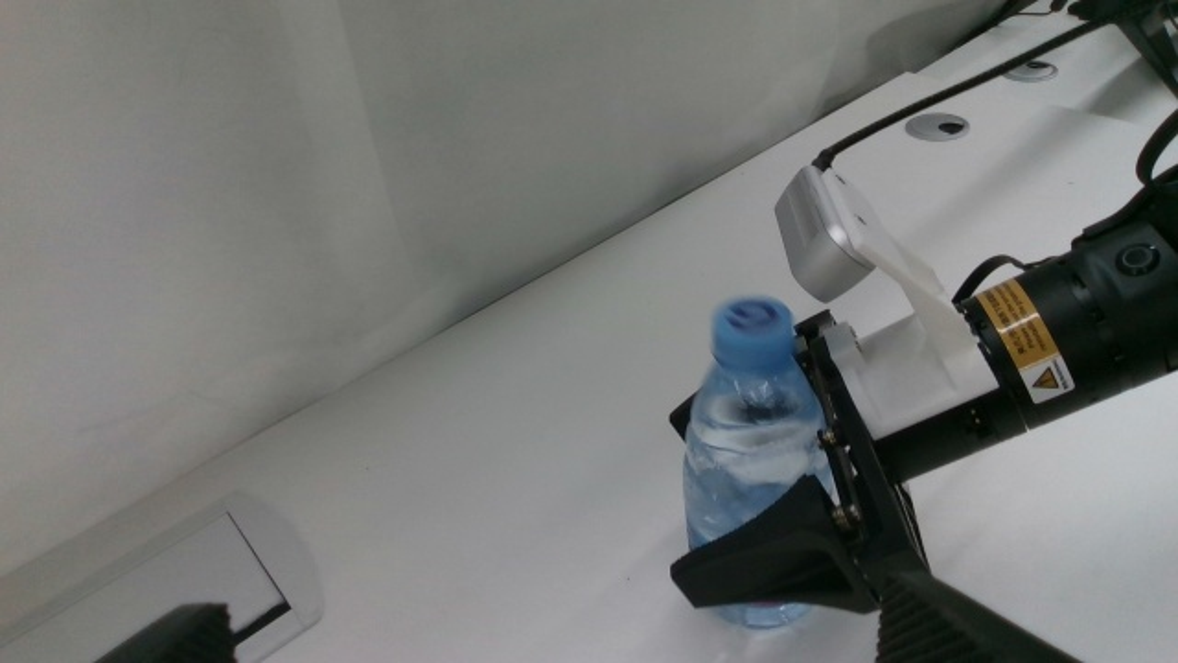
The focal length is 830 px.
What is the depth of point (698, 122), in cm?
69.6
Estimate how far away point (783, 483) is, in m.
0.30
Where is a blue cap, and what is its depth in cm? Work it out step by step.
Position in the image: (755, 319)
Edge pixels: (713, 333), (794, 333)
Apparent size = 794 - 713 = 81 px
Physical size: about 2.9 cm
Distance from the camera = focal length * physical size / apparent size = 830 * 2.9 / 81 = 29.7 cm
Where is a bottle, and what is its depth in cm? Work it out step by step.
Position in the image: (759, 422)
Edge pixels: (688, 427), (820, 410)
Apparent size = sqrt((820 - 688)^2 + (427 - 410)^2) = 133 px
Physical size: about 5.1 cm
Distance from the camera = focal length * physical size / apparent size = 830 * 5.1 / 133 = 31.8 cm
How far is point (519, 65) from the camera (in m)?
0.55
